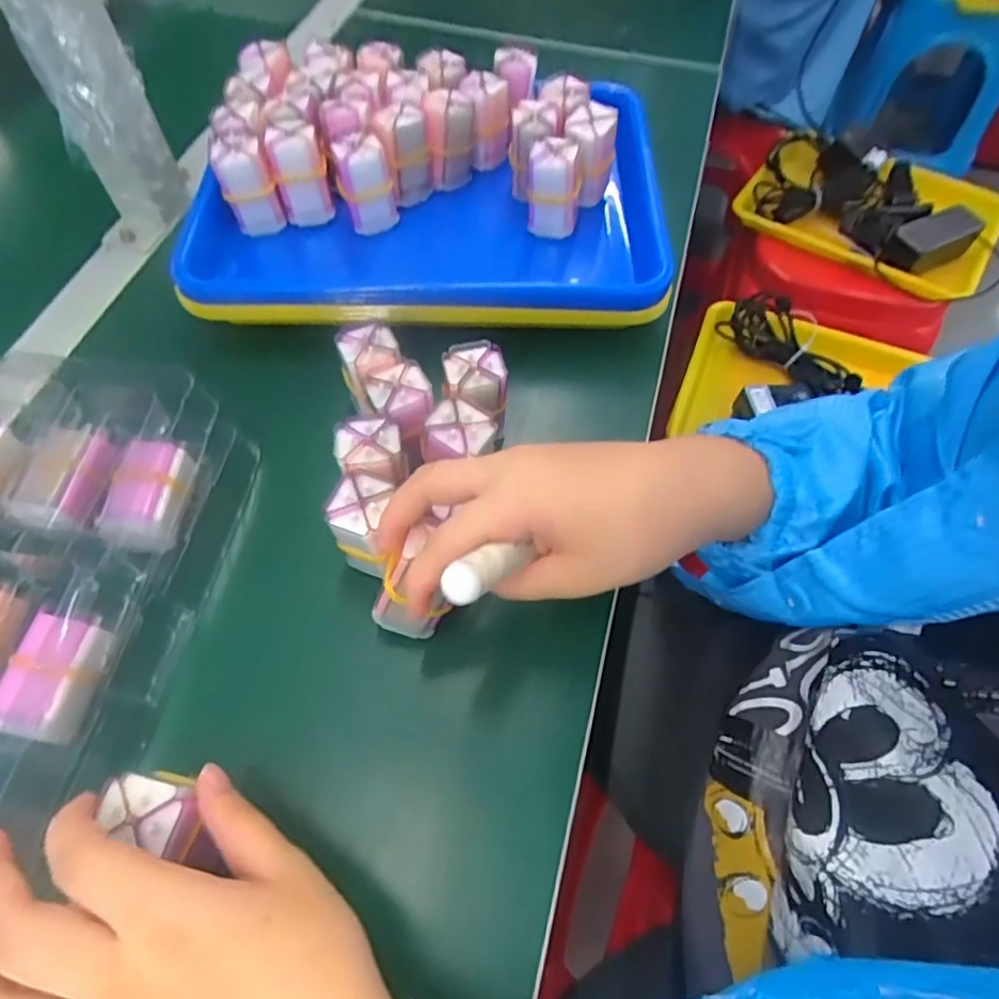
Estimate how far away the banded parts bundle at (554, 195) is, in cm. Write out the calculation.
Endpoints: (555, 137), (552, 239)
Real size ≈ 7.0 cm
Size in pixels = √((555 - 552)² + (239 - 137)²) = 102 px
Focal length ≈ 620 px
Distance from the camera = focal length × real size / size in pixels = 620 × 7.0 / 102 = 42.5 cm
